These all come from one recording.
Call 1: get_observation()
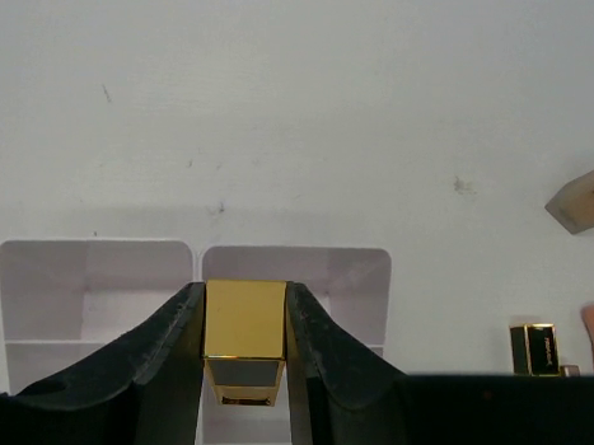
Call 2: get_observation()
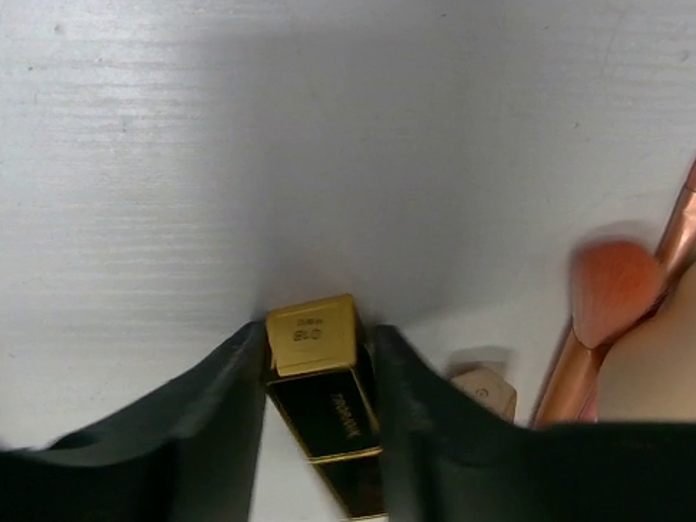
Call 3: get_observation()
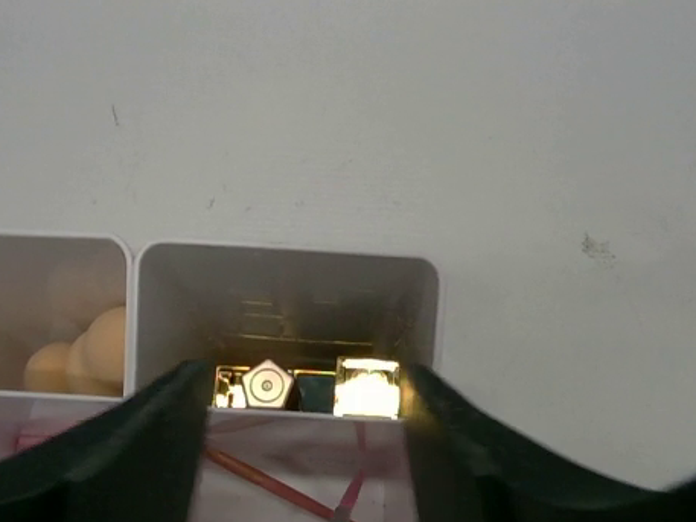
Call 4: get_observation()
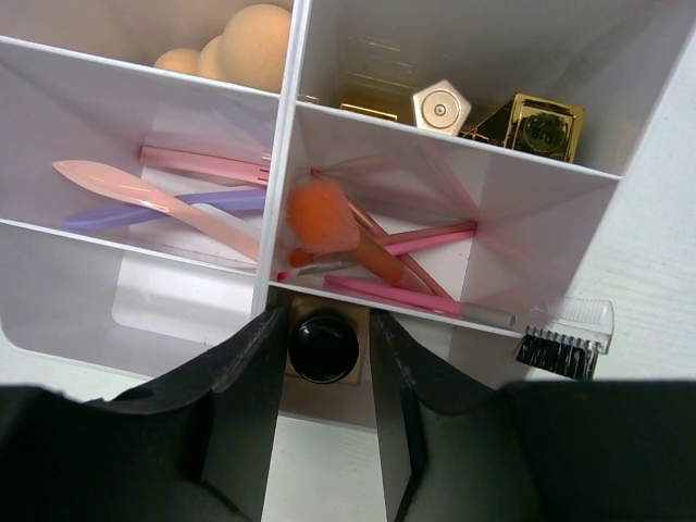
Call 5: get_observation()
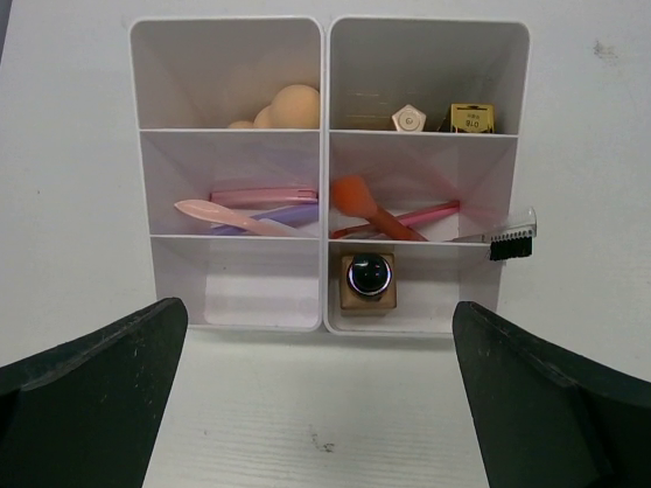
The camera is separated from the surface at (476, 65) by 24 centimetres.
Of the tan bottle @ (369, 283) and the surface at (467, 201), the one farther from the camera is the surface at (467, 201).
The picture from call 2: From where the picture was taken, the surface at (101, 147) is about 11 centimetres away.
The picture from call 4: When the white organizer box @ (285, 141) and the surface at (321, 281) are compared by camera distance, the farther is the surface at (321, 281).
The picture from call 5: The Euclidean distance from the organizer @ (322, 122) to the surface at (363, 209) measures 5 centimetres.
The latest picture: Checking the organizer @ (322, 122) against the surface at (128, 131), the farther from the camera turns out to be the surface at (128, 131).
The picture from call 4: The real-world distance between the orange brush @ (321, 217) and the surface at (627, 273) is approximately 19 centimetres.
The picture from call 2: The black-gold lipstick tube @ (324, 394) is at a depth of 13 centimetres.
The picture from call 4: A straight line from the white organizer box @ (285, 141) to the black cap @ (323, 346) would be 6 centimetres long.
